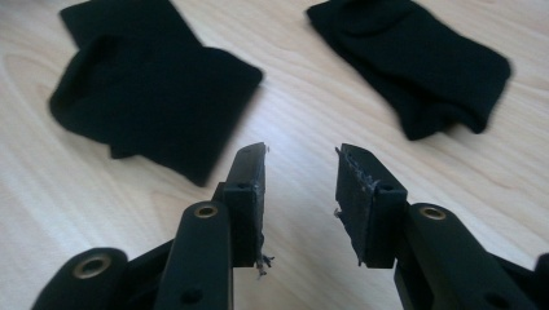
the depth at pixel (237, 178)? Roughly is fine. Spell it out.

Three inches.

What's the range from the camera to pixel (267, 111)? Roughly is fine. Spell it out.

Seven inches.

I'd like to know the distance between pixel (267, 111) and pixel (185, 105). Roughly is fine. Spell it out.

Two inches.

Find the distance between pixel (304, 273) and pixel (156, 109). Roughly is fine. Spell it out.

Five inches.

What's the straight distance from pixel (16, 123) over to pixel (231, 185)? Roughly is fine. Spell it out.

Seven inches.

